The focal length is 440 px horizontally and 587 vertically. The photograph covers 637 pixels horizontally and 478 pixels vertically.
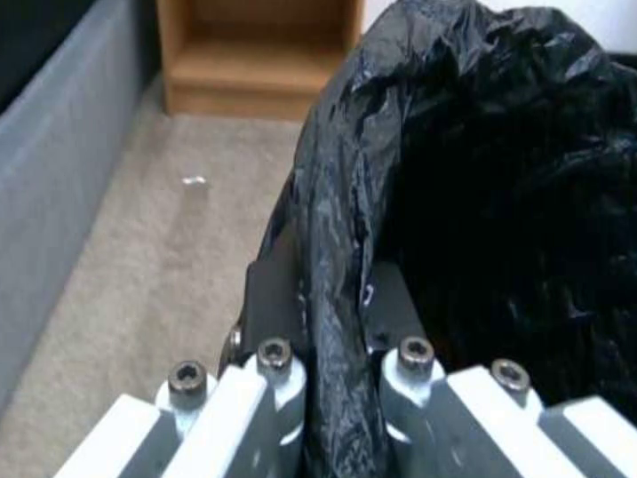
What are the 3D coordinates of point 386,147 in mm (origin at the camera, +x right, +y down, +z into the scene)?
(19, -19, 123)

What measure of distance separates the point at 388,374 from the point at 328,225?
0.03 metres

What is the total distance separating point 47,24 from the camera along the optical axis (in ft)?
1.91

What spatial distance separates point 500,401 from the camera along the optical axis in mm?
79

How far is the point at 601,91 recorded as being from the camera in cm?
16.6

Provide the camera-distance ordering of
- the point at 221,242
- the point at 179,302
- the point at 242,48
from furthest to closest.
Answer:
the point at 242,48 → the point at 221,242 → the point at 179,302

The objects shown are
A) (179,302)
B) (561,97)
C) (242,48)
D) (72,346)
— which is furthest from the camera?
(242,48)

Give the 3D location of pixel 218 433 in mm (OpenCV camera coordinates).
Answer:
(-17, 25, 74)

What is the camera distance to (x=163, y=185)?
0.75 metres

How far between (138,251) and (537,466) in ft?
2.13

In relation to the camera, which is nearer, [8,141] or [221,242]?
[8,141]

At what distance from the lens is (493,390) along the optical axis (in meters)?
0.08

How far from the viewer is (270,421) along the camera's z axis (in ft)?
0.28

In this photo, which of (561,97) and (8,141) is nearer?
(561,97)

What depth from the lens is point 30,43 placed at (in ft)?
1.77

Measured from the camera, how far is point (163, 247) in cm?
65.0

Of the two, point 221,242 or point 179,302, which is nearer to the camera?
point 179,302

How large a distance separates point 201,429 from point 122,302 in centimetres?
55.8

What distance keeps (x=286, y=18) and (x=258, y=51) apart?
0.564 feet

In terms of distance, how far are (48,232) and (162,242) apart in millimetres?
166

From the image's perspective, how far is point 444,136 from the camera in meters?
0.16

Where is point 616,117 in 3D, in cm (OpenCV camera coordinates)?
(10.9, -3.3, 17.0)

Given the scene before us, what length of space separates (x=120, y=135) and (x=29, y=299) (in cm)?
35.6
